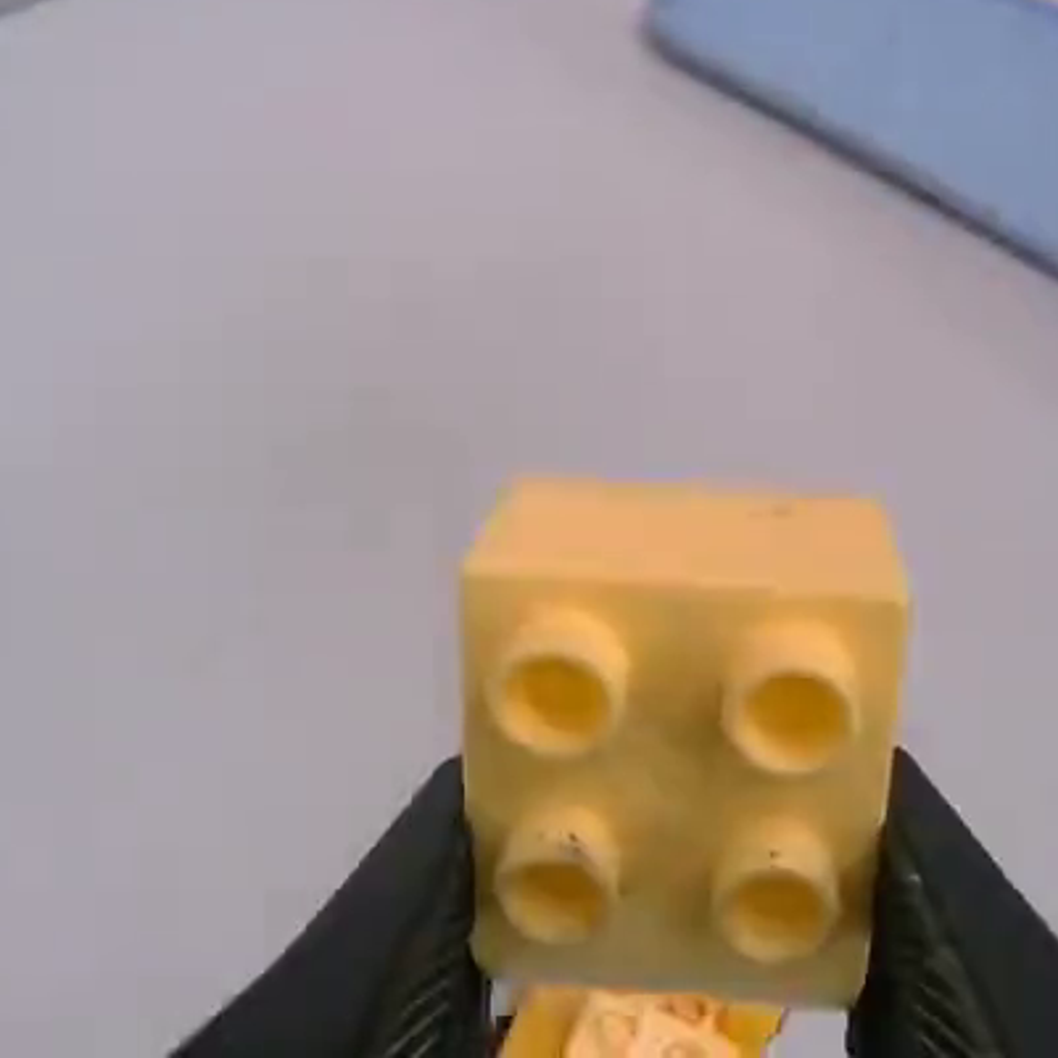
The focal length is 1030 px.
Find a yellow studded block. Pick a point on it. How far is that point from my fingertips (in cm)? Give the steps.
Where the fingertips would meet: at (671, 808), depth ~ 9.5 cm
Yellow studded block: at (682, 655), depth ~ 7.4 cm
Forward = object depth - fingertip depth = 7.4 - 9.5 = -2.1 cm
Right of the fingertips ~ 0.1 cm
Down from the fingertips ~ -1.9 cm
Total distance = sqrt(forward**2 + right**2 + down**2) = sqrt((-2.1)**2 + 0.1**2 + (-1.9)**2) = 2.8 cm
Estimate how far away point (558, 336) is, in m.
0.393
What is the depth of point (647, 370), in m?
0.394
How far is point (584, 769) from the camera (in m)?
0.076
